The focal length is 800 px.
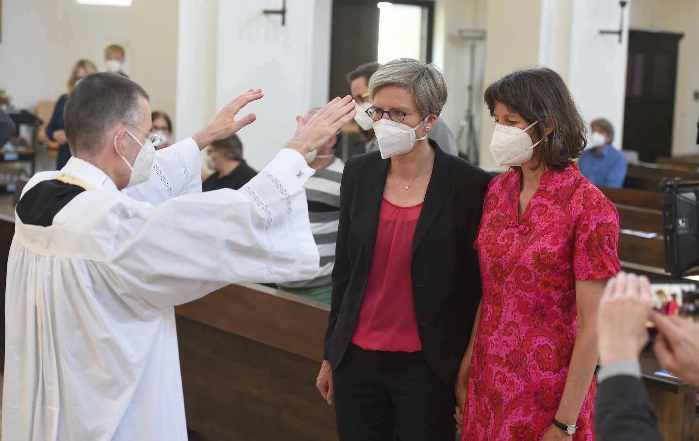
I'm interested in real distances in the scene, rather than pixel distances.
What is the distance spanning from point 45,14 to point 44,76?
83cm

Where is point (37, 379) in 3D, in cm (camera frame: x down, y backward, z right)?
(37, -184, -72)

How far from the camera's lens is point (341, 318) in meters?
2.12

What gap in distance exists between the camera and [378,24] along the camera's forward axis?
1098 cm

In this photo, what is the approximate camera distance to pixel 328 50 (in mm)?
10820

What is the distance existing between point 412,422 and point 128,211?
2.89ft

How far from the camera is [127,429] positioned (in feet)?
5.97

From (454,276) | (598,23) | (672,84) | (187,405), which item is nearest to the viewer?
(454,276)

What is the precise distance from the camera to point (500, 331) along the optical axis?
1866 mm

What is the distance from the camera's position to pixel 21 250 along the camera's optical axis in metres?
1.85

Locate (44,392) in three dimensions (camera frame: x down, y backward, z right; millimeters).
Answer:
(392, -1818, -694)

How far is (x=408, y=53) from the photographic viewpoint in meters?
11.5

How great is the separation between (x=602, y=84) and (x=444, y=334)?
19.0 ft

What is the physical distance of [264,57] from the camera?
586cm

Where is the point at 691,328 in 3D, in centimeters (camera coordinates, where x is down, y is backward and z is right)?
(17, -123, 53)

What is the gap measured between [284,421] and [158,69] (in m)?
3.48

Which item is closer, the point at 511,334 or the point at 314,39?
the point at 511,334

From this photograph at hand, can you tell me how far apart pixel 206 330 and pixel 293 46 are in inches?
124

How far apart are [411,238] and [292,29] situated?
165 inches

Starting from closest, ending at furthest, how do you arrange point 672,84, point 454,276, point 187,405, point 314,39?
point 454,276
point 187,405
point 314,39
point 672,84

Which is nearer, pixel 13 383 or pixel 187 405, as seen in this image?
pixel 13 383

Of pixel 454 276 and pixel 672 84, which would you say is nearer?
pixel 454 276

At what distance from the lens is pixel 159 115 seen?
17.7ft
